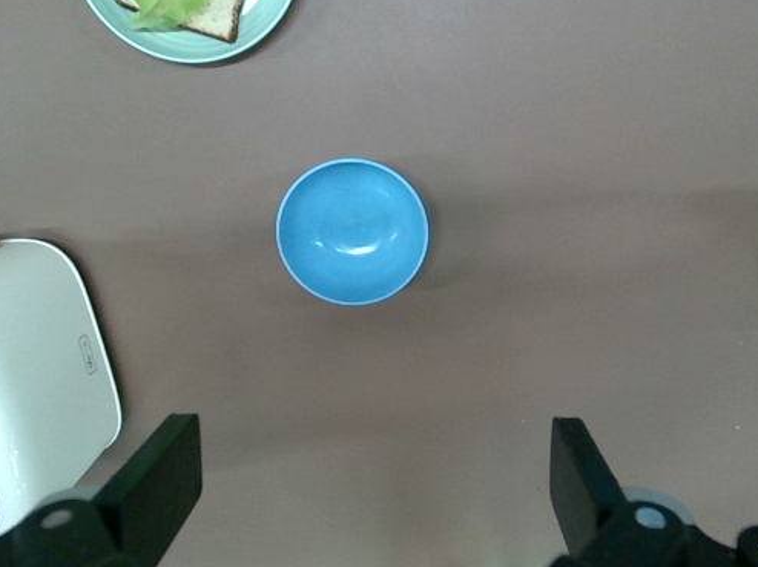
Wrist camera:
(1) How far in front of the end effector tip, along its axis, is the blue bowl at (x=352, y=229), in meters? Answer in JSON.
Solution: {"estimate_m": 0.413}
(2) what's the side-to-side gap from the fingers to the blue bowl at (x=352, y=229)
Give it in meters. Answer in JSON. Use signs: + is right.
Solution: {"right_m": -0.052}
